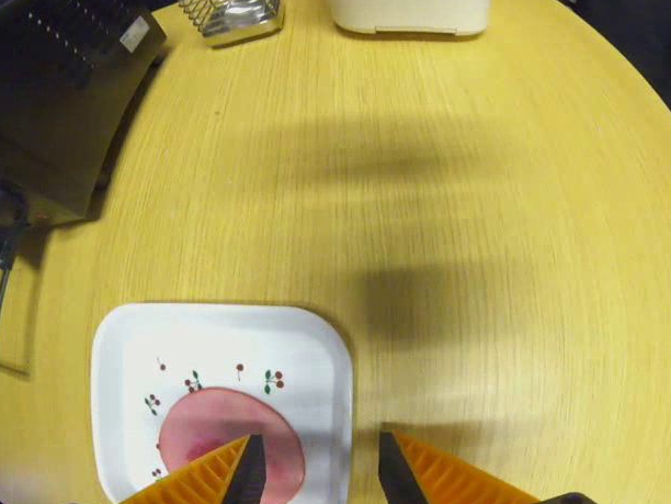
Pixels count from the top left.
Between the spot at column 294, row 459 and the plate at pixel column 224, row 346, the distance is 77 mm.
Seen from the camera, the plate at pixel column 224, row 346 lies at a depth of 177 mm.
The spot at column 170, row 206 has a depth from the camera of 219 mm.
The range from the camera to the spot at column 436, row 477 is 92 mm.
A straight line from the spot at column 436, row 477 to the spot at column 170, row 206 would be 225 mm long.
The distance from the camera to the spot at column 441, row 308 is 162 mm.
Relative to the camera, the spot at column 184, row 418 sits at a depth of 167 mm.
